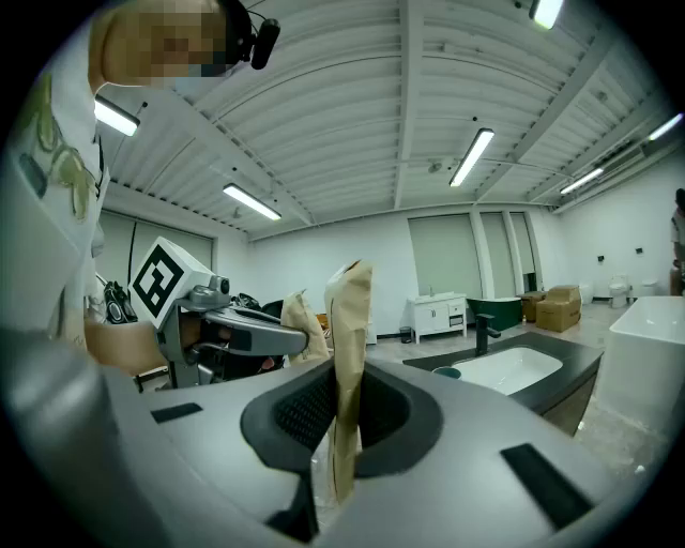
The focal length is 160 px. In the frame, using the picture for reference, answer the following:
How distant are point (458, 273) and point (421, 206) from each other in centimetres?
180.6

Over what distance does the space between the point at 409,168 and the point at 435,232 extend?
174.7cm

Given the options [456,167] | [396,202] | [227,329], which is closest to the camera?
[227,329]

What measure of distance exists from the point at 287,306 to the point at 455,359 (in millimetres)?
841

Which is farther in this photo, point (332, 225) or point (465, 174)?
point (332, 225)

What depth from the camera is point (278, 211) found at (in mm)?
3353

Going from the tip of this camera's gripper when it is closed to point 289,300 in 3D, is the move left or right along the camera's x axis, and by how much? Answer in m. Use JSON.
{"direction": "left", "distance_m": 0.058}

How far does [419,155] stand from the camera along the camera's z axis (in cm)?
206.4

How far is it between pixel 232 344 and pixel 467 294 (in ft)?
14.445

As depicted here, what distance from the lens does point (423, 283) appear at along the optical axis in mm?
3501

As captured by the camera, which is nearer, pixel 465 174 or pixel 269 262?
pixel 465 174

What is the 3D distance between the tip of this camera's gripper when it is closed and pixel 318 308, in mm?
3853

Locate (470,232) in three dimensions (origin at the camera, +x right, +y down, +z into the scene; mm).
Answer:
(3121, -1101, 3371)

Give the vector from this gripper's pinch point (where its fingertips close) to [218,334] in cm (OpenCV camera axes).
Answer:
(-11.8, 0.4, 2.5)

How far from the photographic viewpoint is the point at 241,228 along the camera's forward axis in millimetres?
3868

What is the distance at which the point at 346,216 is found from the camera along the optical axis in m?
3.607

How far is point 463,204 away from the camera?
10.841 feet

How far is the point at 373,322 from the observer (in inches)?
135.64

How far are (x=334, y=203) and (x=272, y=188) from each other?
143.3 cm

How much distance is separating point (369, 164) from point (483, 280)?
141.30 inches

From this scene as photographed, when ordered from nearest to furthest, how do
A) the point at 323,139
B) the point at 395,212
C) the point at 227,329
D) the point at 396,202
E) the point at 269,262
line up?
the point at 227,329 → the point at 323,139 → the point at 396,202 → the point at 395,212 → the point at 269,262

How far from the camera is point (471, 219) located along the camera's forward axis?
3.324 metres

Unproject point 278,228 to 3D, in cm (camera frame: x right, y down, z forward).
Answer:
(-172.5, -126.7, 396.6)

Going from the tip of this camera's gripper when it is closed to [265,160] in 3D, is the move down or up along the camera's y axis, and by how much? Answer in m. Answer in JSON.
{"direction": "up", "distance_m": 1.708}

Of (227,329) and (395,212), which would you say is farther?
(395,212)

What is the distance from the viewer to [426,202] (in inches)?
129.45

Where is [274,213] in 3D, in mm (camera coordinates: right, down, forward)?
(-1268, -1145, 2679)
